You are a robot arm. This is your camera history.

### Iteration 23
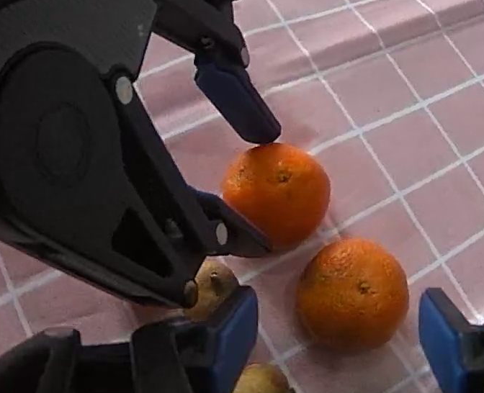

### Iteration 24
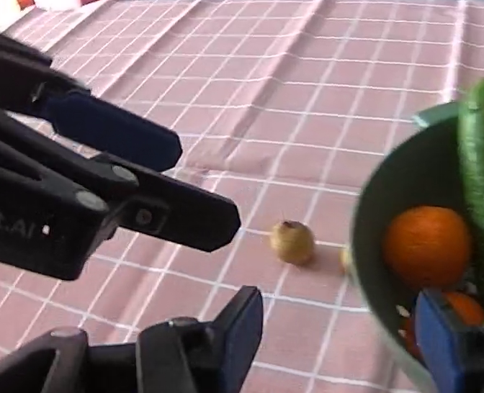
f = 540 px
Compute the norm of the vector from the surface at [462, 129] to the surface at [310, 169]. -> Approx. 14.9 centimeters
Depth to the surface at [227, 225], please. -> Approx. 17.7 centimeters
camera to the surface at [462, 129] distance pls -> Approx. 25.6 centimeters
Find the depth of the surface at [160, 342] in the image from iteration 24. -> Approx. 9.8 centimeters
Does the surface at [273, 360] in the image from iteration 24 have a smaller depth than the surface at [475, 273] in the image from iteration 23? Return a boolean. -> False
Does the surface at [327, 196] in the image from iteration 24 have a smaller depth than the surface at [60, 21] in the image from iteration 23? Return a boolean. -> False
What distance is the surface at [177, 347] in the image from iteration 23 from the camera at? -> Approx. 9.5 centimeters
